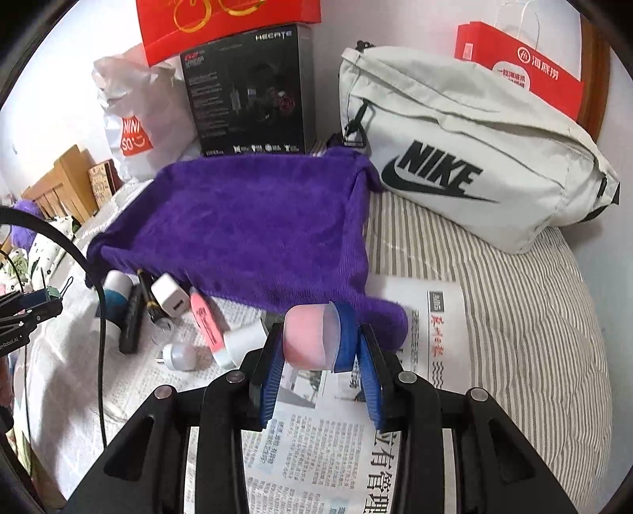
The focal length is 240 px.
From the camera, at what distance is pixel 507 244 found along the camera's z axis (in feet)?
0.745

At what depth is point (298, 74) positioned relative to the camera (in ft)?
0.883

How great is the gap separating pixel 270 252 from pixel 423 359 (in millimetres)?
171

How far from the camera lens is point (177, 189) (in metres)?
0.331

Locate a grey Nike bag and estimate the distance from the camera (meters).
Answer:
(467,166), 0.200 meters

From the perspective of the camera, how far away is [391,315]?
162 mm

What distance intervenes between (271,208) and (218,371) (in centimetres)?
19.4

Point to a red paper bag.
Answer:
(522, 67)

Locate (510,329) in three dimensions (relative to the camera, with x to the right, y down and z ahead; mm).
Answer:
(179, 57, 175)

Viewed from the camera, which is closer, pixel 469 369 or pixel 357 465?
pixel 357 465

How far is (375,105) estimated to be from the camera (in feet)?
0.767

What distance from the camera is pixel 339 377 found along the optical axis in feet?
0.542

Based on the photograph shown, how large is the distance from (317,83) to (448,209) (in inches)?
12.66

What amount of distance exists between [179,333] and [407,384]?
0.198 meters

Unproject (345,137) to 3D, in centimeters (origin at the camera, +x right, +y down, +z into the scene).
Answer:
(2.8, -16.0, 26.3)

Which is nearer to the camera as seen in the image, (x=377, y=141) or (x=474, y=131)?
(x=474, y=131)

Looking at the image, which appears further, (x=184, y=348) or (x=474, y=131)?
(x=474, y=131)

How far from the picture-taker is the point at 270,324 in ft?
0.639

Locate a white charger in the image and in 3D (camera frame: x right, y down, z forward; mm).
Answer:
[172,299], at (-134, 26, 188)

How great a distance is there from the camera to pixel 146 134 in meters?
0.288

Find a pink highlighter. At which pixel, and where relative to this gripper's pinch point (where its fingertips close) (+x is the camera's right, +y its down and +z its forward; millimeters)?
(208,322), offset (-96, 8, 54)
